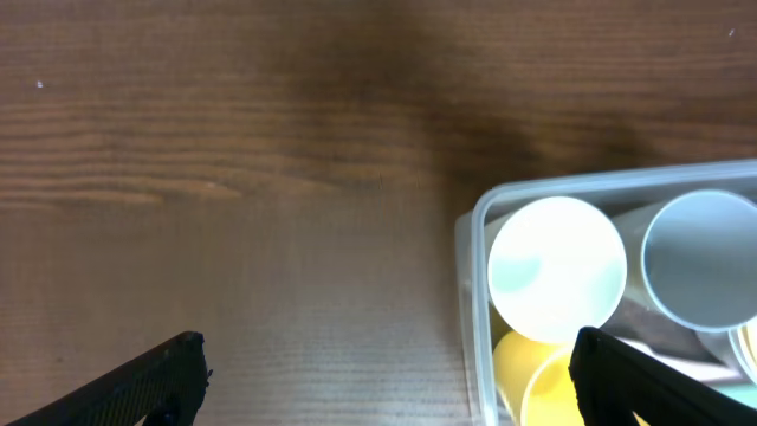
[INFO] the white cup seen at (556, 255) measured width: 74mm
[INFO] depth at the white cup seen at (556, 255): 214mm
